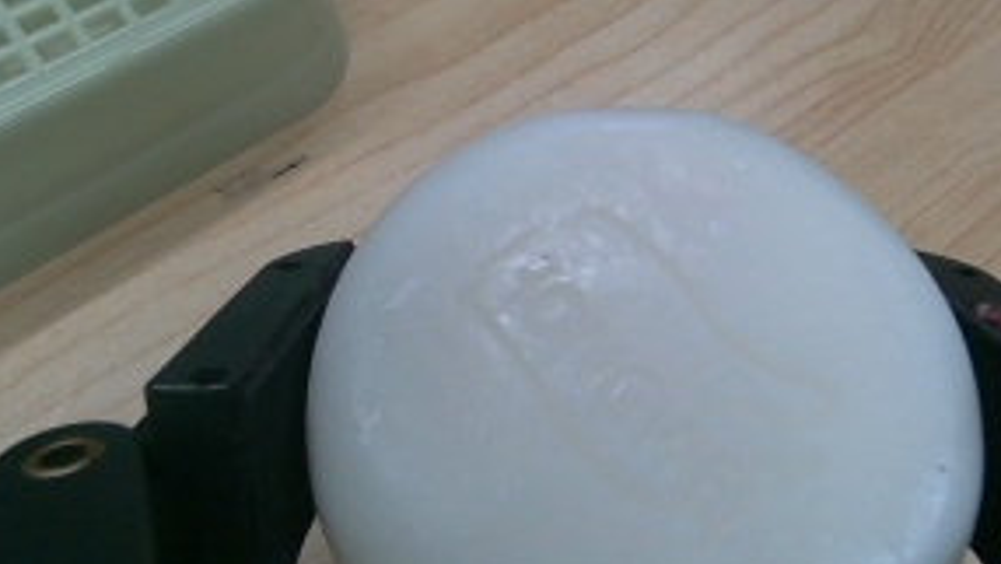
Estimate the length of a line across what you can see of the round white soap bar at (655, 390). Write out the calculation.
True size ≈ 6.1 cm
Opposite edges: (313, 390), (974, 390)
Apparent size = 974 − 313 = 661 px
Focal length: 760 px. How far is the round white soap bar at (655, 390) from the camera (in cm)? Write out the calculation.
Distance from the camera = focal length × true size ÷ apparent size = 760 × 6.1 ÷ 661 = 7.0 cm
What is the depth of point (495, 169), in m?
0.077
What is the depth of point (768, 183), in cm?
7.7
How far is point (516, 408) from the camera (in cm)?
6.7
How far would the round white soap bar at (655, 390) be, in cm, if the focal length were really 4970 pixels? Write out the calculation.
Distance from the camera = focal length × true size ÷ apparent size = 4970 × 6.1 ÷ 661 = 45.9 cm
